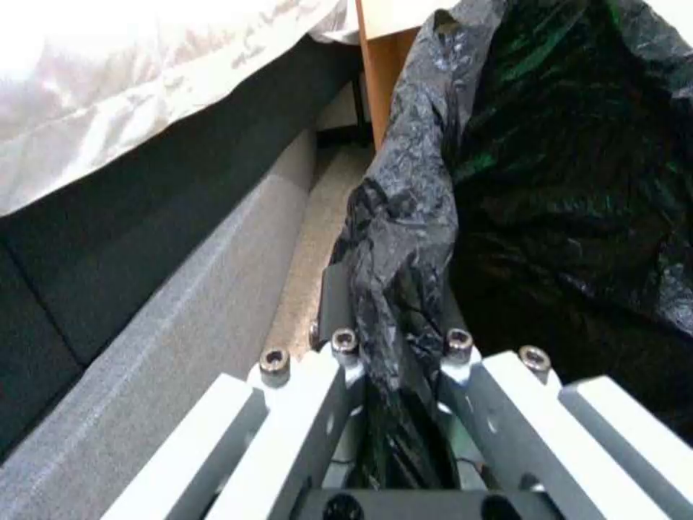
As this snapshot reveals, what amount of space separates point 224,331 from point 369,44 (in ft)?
1.913

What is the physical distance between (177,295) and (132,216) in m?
0.082

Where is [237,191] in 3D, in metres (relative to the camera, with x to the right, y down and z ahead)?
(-0.169, -0.077, 0.546)

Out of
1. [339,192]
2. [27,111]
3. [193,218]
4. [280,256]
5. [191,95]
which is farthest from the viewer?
[339,192]

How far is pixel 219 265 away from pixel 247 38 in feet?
0.773

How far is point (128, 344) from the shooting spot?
0.358m

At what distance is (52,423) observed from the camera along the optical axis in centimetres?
29.8

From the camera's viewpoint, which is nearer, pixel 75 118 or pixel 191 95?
pixel 75 118

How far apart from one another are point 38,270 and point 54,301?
0.025 metres

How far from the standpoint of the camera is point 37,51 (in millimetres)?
239

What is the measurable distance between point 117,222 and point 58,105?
114mm

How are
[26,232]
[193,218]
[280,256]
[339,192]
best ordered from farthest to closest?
[339,192], [280,256], [193,218], [26,232]

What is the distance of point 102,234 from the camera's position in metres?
0.342

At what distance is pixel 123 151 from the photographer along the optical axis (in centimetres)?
32.6

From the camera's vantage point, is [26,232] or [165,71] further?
[165,71]

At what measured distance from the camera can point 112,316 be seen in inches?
14.17

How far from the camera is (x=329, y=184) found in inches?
41.20

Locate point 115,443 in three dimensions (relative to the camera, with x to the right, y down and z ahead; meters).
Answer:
(-0.212, 0.127, 0.321)

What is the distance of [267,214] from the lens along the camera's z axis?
0.640 meters

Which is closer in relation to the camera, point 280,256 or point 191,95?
point 191,95

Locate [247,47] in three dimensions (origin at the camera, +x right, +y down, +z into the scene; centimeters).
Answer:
(-13.6, -21.9, 48.7)

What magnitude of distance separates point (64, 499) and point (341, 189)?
0.812m

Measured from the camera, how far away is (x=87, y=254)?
0.330 m
